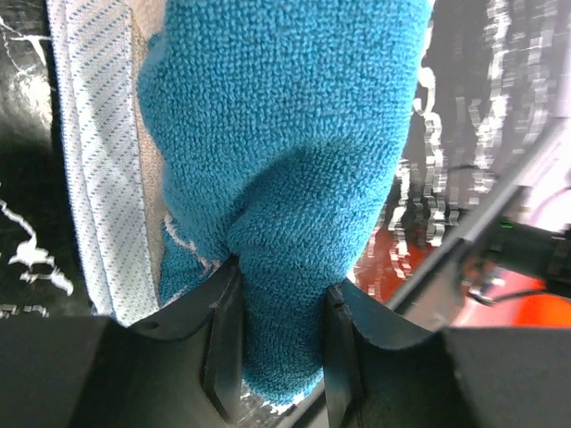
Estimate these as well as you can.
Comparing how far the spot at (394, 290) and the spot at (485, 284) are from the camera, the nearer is the spot at (394, 290).
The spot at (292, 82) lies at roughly 0.089 meters from the camera.
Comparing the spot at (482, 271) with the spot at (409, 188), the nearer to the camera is the spot at (409, 188).
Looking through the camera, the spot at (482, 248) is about 0.436 meters away.
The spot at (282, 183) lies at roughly 0.101 meters from the camera.
